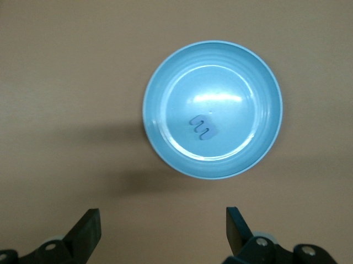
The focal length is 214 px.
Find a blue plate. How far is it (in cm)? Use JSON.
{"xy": [166, 82], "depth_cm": 31.3}
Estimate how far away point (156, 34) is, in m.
0.317
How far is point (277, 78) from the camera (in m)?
0.318
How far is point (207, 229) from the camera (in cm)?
34.6
